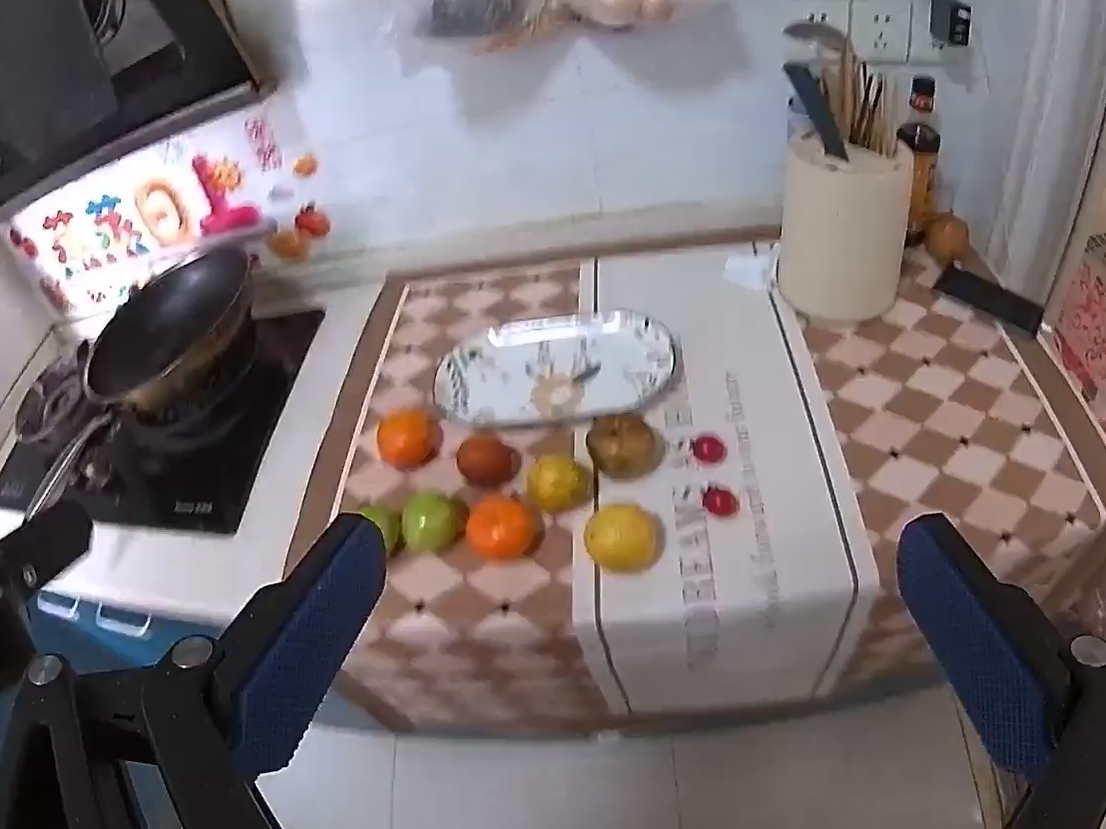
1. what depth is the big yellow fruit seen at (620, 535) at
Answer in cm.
51 centimetres
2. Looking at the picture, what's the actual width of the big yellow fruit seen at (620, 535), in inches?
3 inches
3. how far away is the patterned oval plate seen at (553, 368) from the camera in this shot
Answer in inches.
28 inches
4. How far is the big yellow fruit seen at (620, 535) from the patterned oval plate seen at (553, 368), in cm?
25 centimetres
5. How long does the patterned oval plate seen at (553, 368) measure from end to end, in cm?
28 centimetres
